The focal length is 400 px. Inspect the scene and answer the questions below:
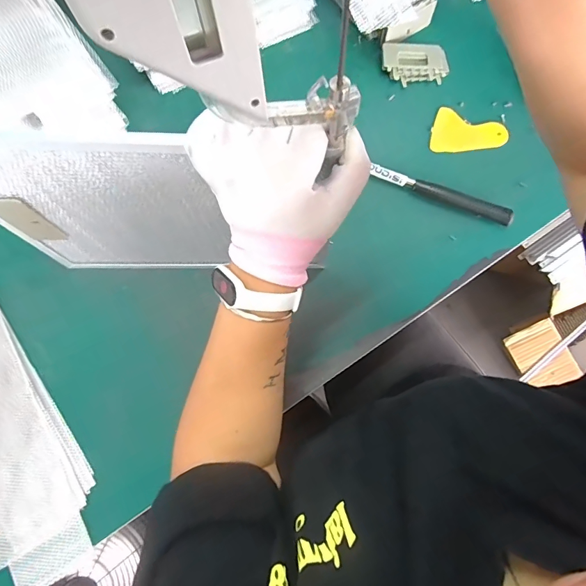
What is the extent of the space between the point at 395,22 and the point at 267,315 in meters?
0.515

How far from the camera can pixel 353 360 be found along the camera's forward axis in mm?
504

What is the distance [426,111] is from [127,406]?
56.7cm

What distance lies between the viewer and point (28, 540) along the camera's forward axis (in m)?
0.445

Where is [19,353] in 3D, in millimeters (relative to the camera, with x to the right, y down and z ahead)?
(-341, 76, 496)

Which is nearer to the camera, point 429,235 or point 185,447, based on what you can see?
point 185,447

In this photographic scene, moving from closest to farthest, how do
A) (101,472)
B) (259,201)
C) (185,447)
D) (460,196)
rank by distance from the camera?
1. (259,201)
2. (185,447)
3. (101,472)
4. (460,196)

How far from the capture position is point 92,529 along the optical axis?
1.458 ft

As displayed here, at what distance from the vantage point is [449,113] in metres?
0.559

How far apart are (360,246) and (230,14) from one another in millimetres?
388

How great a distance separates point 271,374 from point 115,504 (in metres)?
0.279

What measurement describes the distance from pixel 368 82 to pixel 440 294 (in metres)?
0.326

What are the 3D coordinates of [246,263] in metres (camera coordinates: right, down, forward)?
(-0.037, -0.023, 0.309)

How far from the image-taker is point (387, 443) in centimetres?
29.3

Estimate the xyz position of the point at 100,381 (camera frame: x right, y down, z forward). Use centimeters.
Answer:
(-23.7, 10.8, 48.9)

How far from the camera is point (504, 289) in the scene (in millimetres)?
1164

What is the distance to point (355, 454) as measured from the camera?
300 mm

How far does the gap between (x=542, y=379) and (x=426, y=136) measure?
1.893 ft

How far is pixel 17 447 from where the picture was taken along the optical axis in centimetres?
47.1

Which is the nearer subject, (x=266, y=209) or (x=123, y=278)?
(x=266, y=209)

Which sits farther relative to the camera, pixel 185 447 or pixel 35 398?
pixel 35 398

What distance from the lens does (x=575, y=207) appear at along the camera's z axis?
0.285 metres

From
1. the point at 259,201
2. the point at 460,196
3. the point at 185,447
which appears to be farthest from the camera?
the point at 460,196
